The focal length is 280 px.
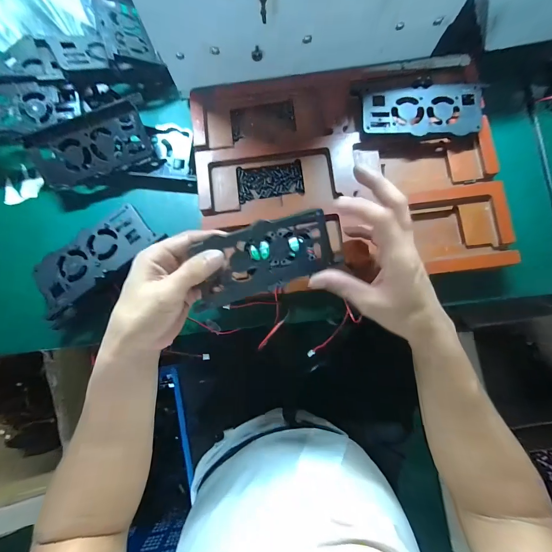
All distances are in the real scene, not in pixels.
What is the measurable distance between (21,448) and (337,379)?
820mm

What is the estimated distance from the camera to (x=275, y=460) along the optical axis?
1.146 feet

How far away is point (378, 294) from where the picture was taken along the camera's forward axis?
9.75 inches

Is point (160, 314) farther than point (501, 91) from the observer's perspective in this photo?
No

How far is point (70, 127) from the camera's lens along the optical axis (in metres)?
0.340

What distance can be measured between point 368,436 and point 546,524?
0.214m

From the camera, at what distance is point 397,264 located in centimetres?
23.7

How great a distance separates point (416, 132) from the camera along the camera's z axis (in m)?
0.332

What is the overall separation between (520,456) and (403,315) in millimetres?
194

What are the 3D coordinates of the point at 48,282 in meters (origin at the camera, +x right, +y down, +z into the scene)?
(-0.256, 0.008, 0.310)

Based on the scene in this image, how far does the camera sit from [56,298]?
0.996ft

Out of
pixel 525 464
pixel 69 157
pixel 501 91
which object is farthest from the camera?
pixel 501 91

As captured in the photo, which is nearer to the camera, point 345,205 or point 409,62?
point 345,205

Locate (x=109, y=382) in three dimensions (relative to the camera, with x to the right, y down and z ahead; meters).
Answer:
(-0.148, 0.096, 0.244)

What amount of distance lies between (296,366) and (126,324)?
0.363 metres

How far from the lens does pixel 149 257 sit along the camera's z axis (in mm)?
242

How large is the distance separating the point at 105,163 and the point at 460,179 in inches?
17.22

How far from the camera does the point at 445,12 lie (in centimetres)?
30.1

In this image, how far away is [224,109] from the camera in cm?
36.1

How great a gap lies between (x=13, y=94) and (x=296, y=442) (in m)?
0.555

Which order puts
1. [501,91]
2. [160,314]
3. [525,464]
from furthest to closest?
[501,91]
[525,464]
[160,314]

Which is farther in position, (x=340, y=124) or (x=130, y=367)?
(x=340, y=124)

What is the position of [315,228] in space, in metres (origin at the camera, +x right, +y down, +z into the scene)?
(0.038, -0.045, 0.277)
